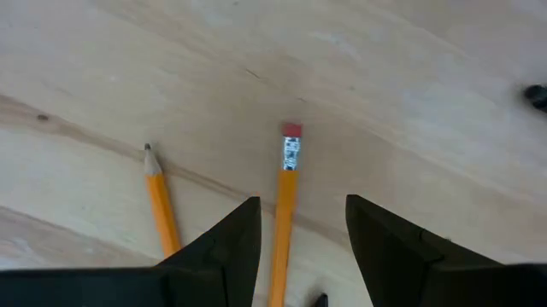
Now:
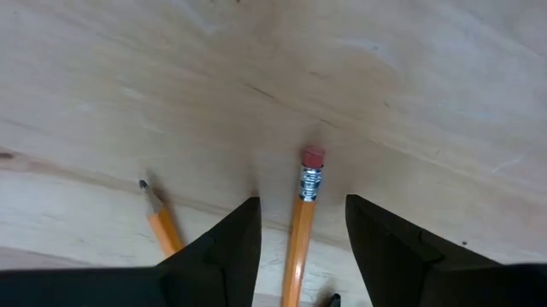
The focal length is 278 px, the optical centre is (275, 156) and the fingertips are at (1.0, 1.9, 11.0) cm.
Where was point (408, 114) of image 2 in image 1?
[370, 98]
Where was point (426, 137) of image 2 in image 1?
[389, 118]
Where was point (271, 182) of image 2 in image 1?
[257, 155]
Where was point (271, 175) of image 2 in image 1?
[256, 148]
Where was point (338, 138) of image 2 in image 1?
[314, 115]
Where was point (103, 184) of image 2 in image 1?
[116, 150]
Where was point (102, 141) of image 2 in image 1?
[123, 108]
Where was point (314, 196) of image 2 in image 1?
[294, 166]
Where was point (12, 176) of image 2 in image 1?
[41, 138]
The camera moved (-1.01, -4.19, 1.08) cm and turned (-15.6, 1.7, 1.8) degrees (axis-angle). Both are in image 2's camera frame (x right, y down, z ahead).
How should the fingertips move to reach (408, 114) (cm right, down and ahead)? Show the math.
In image 1: (370, 98)
Lens distortion: small
Without the rotation = (370, 98) rotated by (15.6, -1.7, -1.8) degrees = (367, 10)
Shift in y = 10 − 114 = -104 px
Pixels from centre = 10 − 156 = -146 px
Depth = (focal length × move down − pixels from centre × move ahead) / shift = (278 × (-4.19) − (-146) × 1.08) / (-104) = (-1164.82 − (-157.68)) / (-104) = -1007.14 / (-104) = 9.7 cm
Right of the camera = (x − centre x) × depth / focal length = (408 − 275) × 9.7 / 278 = 4.6 cm
Down from the camera = (y − centre y) × depth / focal length = (114 − 156) × 9.7 / 278 = -1.5 cm
Offset = (right, down, depth) − fingertips = (4.6, -1.5, 9.7) − (1.0, 1.9, 11.0) = (3.6, -3.4, -1.3) cm
Would closing now pinch that exact spot? no
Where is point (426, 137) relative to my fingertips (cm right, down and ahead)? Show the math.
In image 1: (389, 118)
Lens distortion: small
Without the rotation = (389, 118) rotated by (15.6, -1.7, -1.8) degrees = (386, 33)
Shift in y = 33 − 137 = -104 px
Pixels from centre = 33 − 156 = -123 px
Depth = (focal length × move down − pixels from centre × move ahead) / shift = (278 × (-4.19) − (-123) × 1.08) / (-104) = (-1164.82 − (-132.84)) / (-104) = -1031.98 / (-104) = 9.9 cm
Right of the camera = (x − centre x) × depth / focal length = (426 − 275) × 9.9 / 278 = 5.4 cm
Down from the camera = (y − centre y) × depth / focal length = (137 − 156) × 9.9 / 278 = -0.7 cm
Offset = (right, down, depth) − fingertips = (5.4, -0.7, 9.9) − (1.0, 1.9, 11.0) = (4.4, -2.6, -1.1) cm
Would closing now pinch that exact spot? no
